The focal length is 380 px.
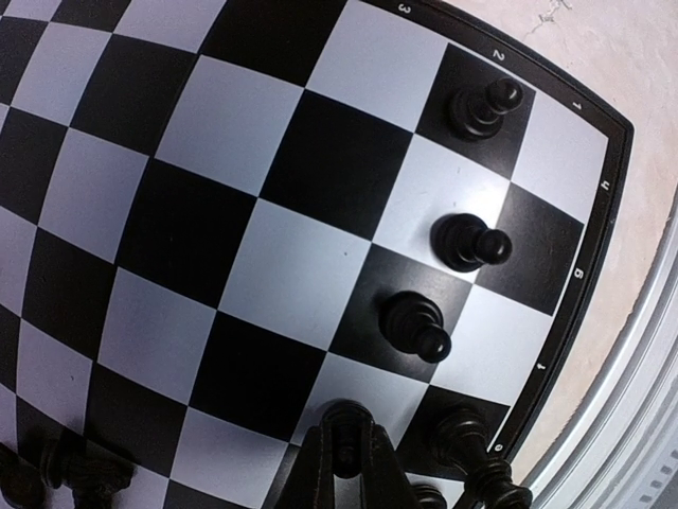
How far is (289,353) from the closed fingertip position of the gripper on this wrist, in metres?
0.029

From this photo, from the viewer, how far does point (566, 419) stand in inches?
5.04

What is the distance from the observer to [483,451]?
87 millimetres

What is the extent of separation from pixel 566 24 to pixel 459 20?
0.209 feet

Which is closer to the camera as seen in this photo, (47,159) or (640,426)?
(47,159)

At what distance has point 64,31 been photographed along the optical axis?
0.083m

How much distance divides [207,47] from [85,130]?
0.043 m

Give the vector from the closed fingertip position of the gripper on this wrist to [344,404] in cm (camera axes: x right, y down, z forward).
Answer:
(0.0, -0.9, 0.6)

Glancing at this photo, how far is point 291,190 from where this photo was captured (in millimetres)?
94

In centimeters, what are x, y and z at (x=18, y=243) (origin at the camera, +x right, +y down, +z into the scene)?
(-10.2, -0.4, 8.8)

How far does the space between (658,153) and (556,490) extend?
162 mm

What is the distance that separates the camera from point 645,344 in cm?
12.9

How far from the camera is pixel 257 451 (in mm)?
100

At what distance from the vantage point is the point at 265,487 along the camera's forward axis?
0.101 meters

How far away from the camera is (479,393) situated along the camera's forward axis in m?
0.104

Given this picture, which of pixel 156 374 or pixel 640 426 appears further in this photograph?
pixel 640 426

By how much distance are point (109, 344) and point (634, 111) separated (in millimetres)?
215

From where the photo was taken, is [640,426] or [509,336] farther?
[640,426]

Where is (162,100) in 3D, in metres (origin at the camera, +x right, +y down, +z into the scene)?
(-0.049, -0.043, 0.089)

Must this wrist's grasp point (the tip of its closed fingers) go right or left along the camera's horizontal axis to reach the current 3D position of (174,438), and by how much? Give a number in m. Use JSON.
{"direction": "left", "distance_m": 0.052}

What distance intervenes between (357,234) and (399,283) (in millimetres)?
17

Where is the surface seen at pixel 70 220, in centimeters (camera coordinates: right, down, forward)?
(-7.9, -1.0, 9.0)

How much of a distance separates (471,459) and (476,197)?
71 mm

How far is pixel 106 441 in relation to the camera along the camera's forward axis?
0.096m

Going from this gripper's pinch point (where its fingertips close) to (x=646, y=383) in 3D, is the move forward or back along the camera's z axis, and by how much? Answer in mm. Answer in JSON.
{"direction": "forward", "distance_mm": 36}
